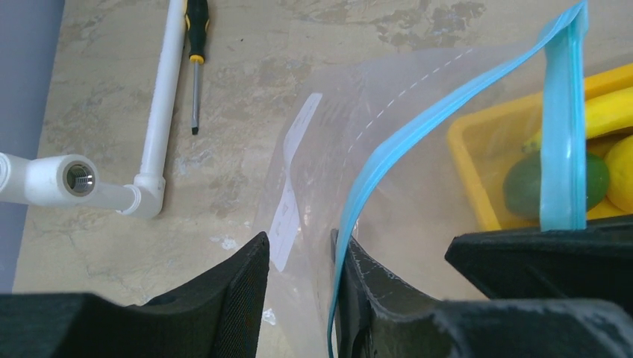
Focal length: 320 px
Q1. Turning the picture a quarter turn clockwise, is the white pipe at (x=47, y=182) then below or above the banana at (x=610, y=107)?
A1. above

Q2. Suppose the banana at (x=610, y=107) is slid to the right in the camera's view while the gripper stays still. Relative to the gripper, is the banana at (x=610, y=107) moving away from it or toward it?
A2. away from it

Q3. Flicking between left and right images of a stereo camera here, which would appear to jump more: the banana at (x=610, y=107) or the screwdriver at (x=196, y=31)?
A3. the banana

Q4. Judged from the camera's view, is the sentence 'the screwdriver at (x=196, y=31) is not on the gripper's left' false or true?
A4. false

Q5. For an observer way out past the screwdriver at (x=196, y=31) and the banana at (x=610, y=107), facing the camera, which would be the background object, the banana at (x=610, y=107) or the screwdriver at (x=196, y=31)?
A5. the banana

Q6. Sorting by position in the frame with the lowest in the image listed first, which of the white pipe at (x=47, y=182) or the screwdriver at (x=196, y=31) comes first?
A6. the white pipe

